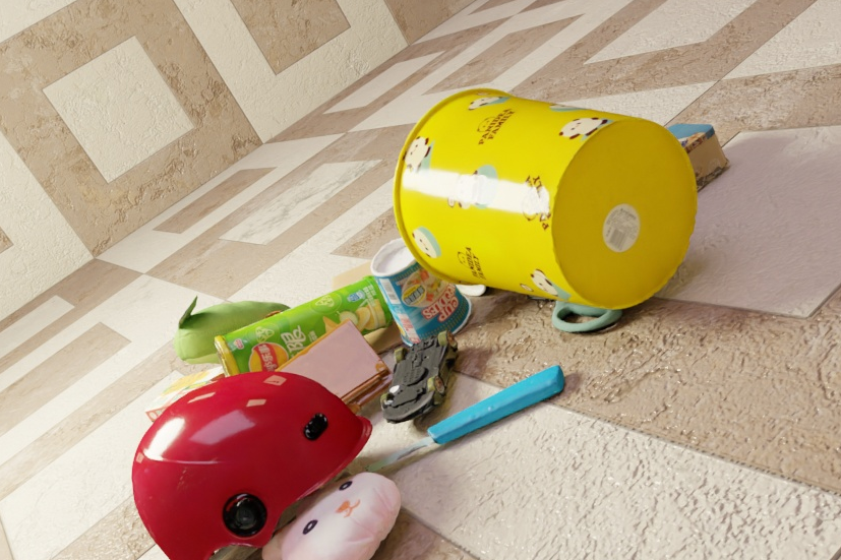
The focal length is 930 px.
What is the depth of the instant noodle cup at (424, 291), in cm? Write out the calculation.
Opposite edges: (397, 238), (441, 332)
True span ≈ 12.4 cm
Span in the image = √((441 − 397)² + (332 − 238)²) = 104 px
Distance = focal length × true span / span in the image = 930 × 12.4 / 104 = 110.9 cm
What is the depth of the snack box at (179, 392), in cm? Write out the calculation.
Opposite edges: (145, 414), (220, 366)
True span ≈ 12.8 cm
Span in the image = √((220 − 145)² + (414 − 366)²) = 89 px
Distance = focal length × true span / span in the image = 930 × 12.8 / 89 = 133.8 cm
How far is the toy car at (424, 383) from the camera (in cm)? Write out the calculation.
Opposite edges: (451, 332), (386, 421)
True span ≈ 11.8 cm
Span in the image = √((451 − 386)² + (421 − 332)²) = 110 px
Distance = focal length × true span / span in the image = 930 × 11.8 / 110 = 99.8 cm
